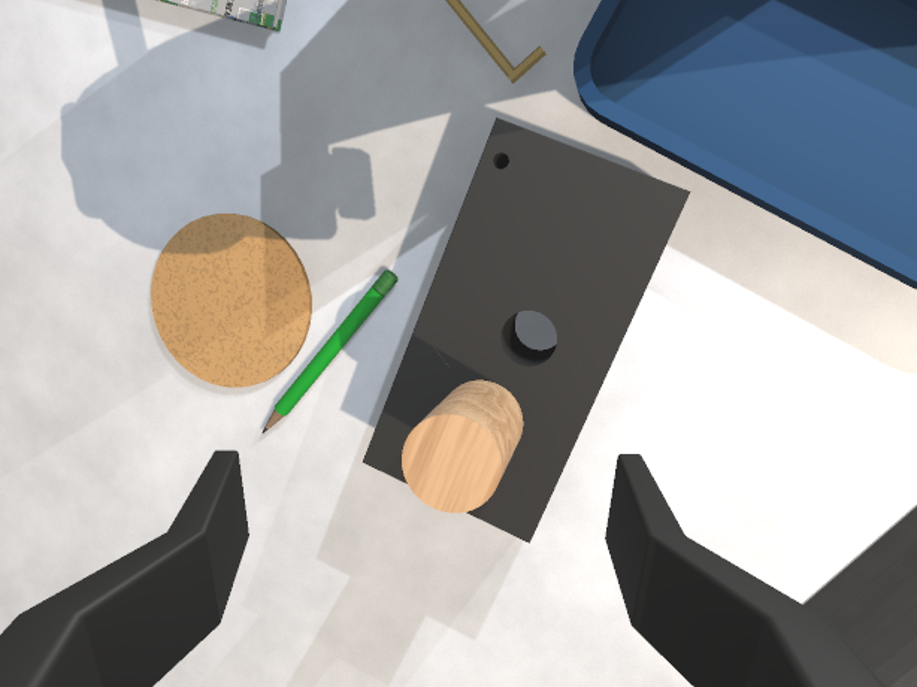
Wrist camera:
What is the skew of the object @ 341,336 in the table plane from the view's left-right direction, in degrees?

approximately 49°

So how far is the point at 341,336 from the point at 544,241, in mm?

approximately 129 millimetres

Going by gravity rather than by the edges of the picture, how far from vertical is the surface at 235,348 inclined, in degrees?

approximately 90°

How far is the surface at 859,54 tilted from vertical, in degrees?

approximately 90°

